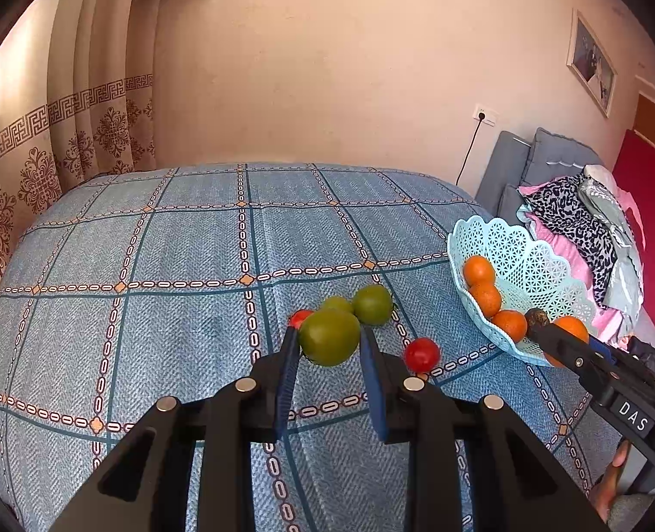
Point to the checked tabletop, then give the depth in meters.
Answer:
(158, 253), 0.230 meters

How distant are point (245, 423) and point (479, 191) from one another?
5.611 feet

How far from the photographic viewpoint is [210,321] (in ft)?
0.649

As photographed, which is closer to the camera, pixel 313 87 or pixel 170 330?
pixel 170 330

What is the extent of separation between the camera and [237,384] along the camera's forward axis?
0.078 metres

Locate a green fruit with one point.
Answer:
(329,338)

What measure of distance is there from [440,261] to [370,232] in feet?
0.308

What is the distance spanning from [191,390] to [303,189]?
12.33 inches

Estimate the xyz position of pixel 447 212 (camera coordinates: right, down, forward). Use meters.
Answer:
(0.192, -0.086, 0.391)

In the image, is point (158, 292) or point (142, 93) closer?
point (158, 292)

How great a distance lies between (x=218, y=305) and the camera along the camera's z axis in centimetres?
21.1

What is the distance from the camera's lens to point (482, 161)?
1.268m

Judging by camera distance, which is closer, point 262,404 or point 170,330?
point 262,404

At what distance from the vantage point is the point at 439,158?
3.991 ft

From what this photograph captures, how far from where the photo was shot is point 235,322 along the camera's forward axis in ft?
0.664

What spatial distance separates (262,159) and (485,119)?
1176 millimetres

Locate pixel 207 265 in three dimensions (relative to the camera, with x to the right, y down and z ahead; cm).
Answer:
(-11.6, -0.1, 23.8)

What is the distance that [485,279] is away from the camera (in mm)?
250

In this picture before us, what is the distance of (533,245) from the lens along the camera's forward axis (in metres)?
0.286
